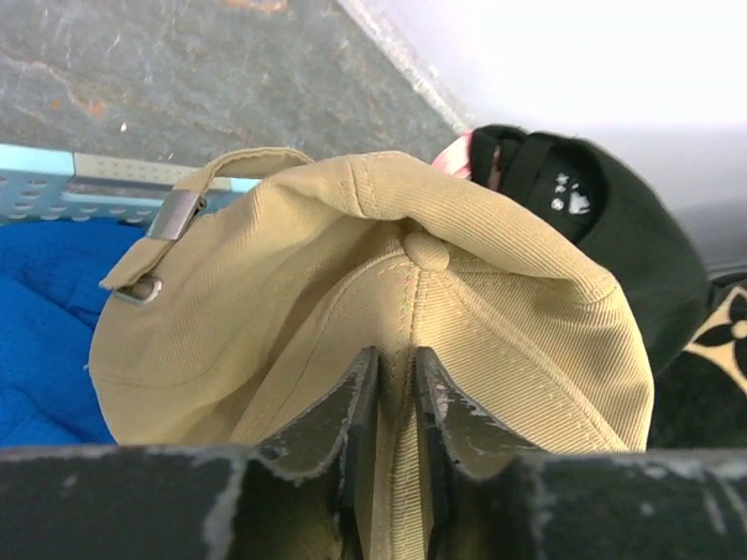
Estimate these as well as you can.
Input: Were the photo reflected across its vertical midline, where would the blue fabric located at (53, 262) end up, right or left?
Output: Right.
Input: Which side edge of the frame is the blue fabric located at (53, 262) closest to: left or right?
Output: Left.
